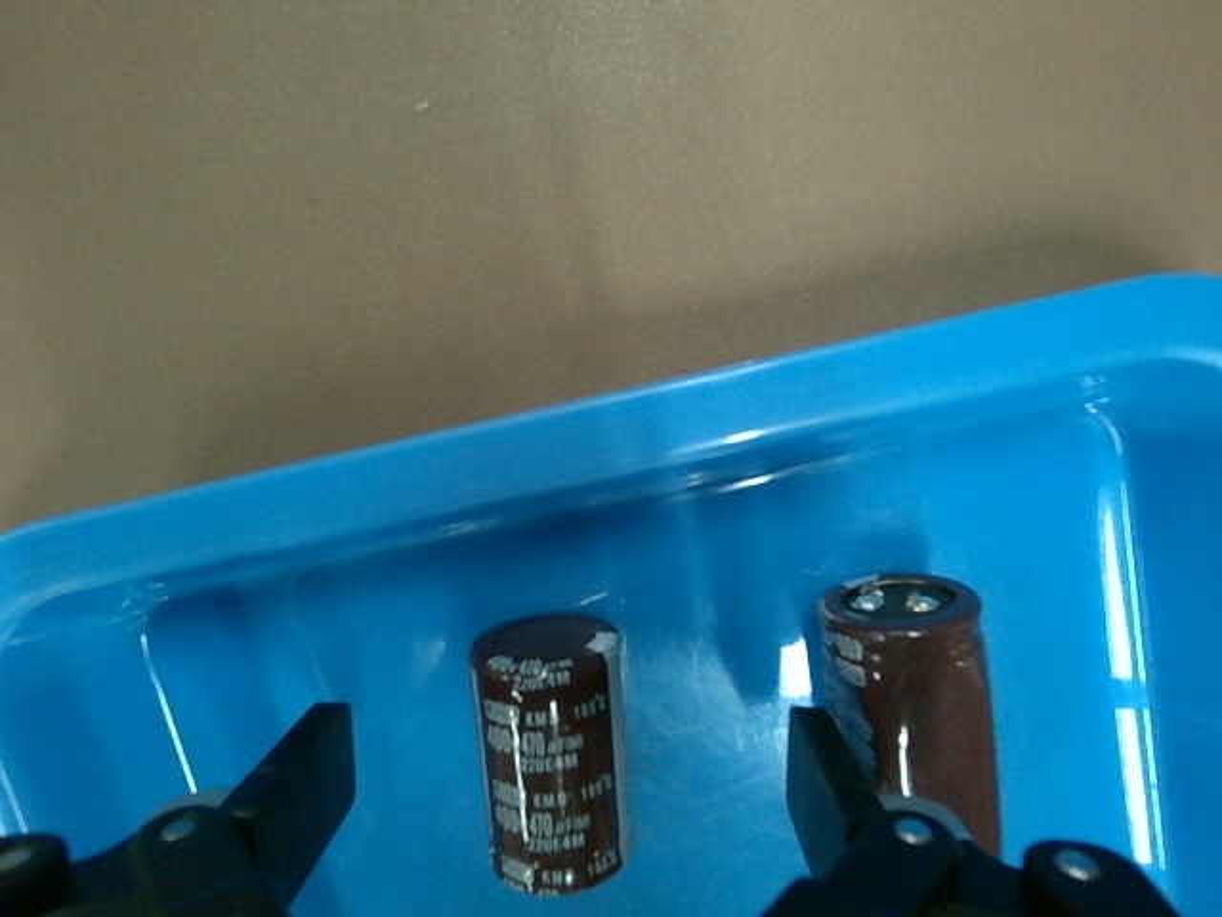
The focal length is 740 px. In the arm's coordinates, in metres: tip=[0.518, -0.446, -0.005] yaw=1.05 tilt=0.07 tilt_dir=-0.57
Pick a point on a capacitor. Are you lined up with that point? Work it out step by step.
Capacitor: pixel (550, 747)
Where the gripper would land: (570, 746)
Offset right in the image ≈ -0.001 m
Offset up in the image ≈ 0.014 m
Image right, in the arm's axes = (cos(yaw), sin(yaw)) = (cos(1.05), sin(1.05)) = (0.498, 0.867)
Image up, in the arm's axes = (-sin(yaw), cos(yaw)) = (-0.867, 0.498)
Move = offset right × image right + offset up × image up = -0.001 × (0.498, 0.867) + 0.014 × (-0.867, 0.498) = (-0.013, 0.006) m
New position = tip + move = (0.518, -0.446) + (-0.013, 0.006) = (0.505, -0.440) m
Length of the move = √((-0.013)² + 0.006²) = 0.014 m
Lined up (within 0.02 m)? 0.014 < 0.02, so yes
